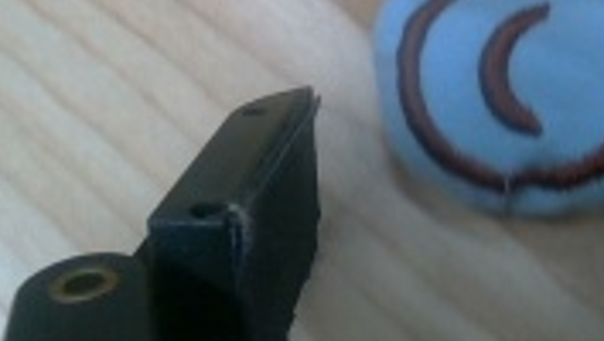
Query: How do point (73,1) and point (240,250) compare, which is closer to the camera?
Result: Point (240,250).
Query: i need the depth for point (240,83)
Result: Approx. 12.2cm.
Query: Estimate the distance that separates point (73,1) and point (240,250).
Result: Approx. 7.8cm.
